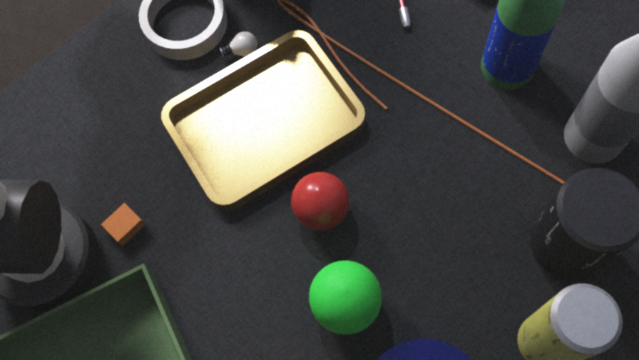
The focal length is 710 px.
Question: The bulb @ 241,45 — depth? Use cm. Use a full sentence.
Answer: The bulb @ 241,45 has a depth from the camera of 76.2 centimeters.

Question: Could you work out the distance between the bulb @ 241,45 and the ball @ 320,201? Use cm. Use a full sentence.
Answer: The segment joining the bulb @ 241,45 and the ball @ 320,201 has a length of 21.2 centimeters.

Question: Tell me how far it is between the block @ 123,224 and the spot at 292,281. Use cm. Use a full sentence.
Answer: The block @ 123,224 and the spot at 292,281 are 17.9 centimeters apart.

